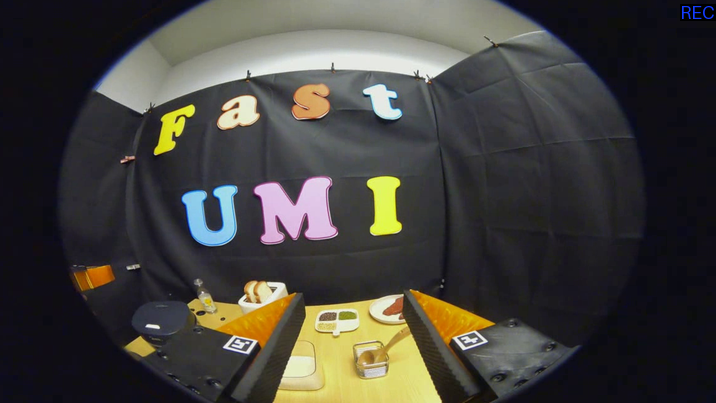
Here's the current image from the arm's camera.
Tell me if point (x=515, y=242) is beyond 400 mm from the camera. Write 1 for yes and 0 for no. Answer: 1
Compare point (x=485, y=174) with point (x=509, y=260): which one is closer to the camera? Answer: point (x=509, y=260)
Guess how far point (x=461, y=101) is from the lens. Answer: about 819 mm
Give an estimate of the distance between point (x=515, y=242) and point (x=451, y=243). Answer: about 380 mm
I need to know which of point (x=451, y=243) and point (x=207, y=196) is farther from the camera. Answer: point (x=451, y=243)
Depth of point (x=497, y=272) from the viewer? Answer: about 668 mm
